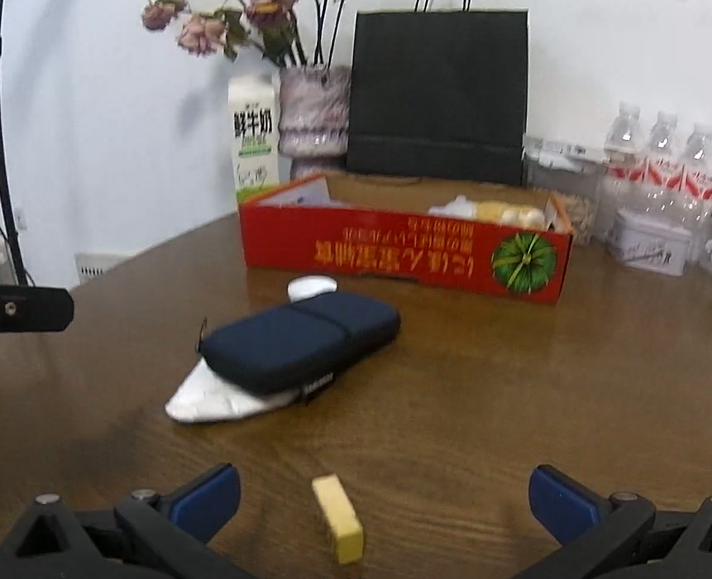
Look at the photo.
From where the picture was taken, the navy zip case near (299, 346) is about 9.9 inches away.
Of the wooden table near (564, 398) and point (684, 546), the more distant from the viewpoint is the wooden table near (564, 398).
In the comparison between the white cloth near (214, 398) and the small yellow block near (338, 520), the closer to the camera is the small yellow block.
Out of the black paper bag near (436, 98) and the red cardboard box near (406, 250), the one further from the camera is the black paper bag.
